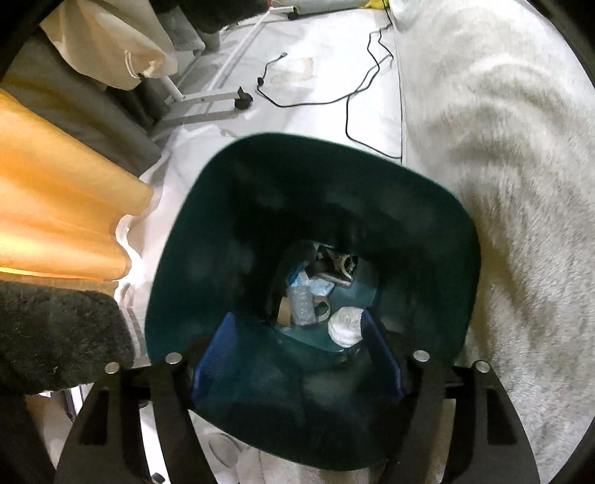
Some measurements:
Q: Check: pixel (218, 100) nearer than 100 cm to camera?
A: yes
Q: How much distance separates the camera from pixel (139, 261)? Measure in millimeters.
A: approximately 499 mm
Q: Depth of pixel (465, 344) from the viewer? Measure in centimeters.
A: approximately 10.2 cm
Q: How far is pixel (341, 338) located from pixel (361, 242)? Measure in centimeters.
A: approximately 15.9 cm
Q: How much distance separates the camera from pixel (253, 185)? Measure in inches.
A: approximately 8.3 in
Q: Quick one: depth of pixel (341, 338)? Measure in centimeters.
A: approximately 35.1 cm
